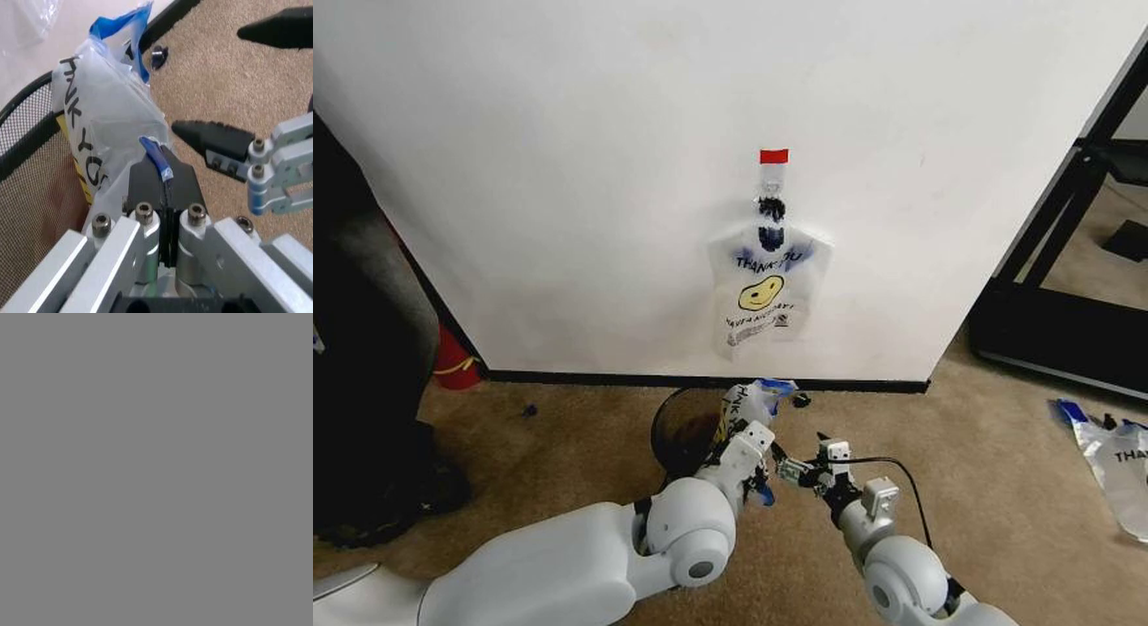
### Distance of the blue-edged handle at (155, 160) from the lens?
12.0 cm

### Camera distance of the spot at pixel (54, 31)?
39.4 cm

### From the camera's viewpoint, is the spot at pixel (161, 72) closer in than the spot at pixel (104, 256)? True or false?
false

